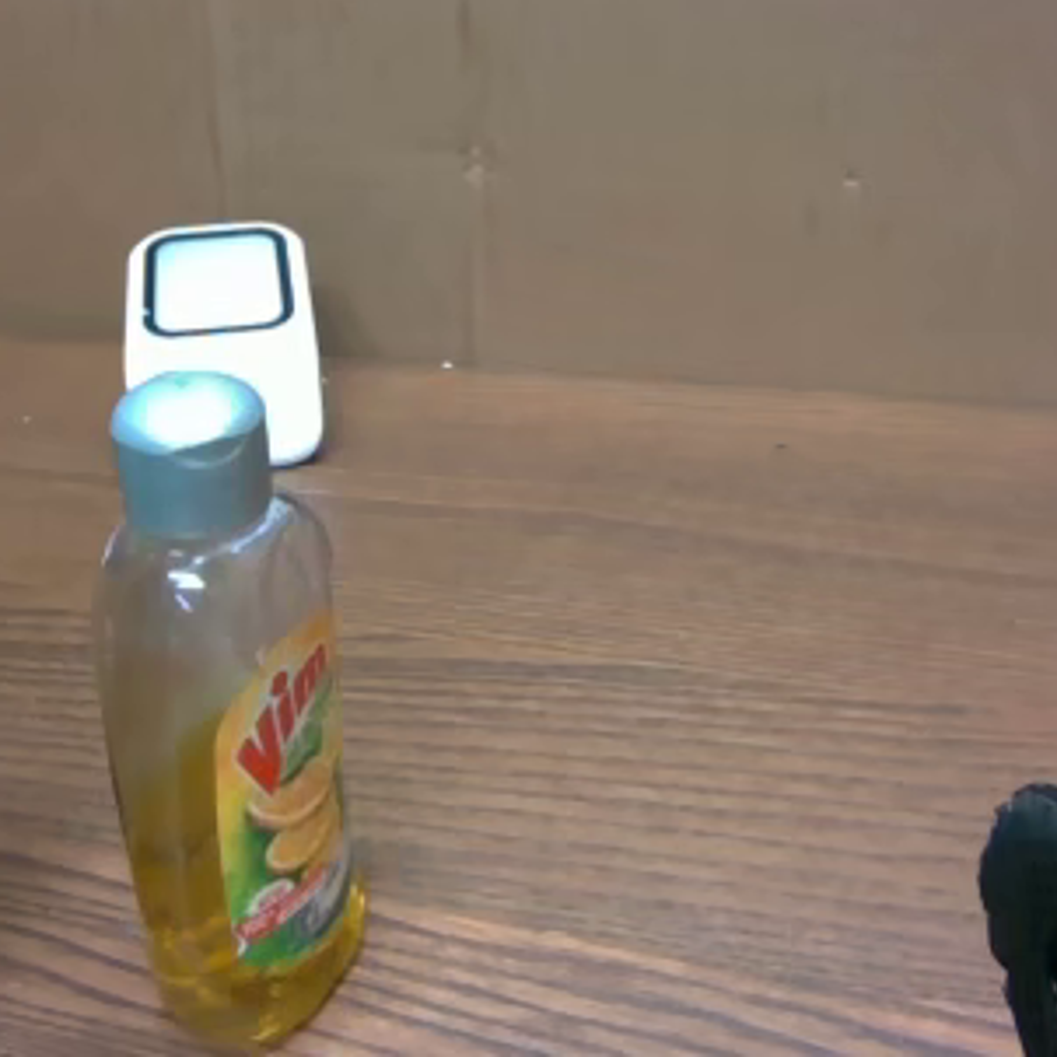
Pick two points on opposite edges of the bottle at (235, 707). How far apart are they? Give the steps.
Actual size: about 5.1 cm
Opposite edges: (105, 720), (338, 697)
Size in pixels = sqrt((338 - 105)^2 + (720 - 697)^2) = 234 px
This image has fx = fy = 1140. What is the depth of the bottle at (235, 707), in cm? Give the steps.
Depth = focal length * actual size / size in pixels = 1140 * 5.1 / 234 = 24.8 cm
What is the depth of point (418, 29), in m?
0.59
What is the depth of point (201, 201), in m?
0.66
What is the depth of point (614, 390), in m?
0.62
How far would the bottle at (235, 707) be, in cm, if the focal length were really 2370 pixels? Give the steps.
Depth = focal length * actual size / size in pixels = 2370 * 5.1 / 234 = 51.7 cm
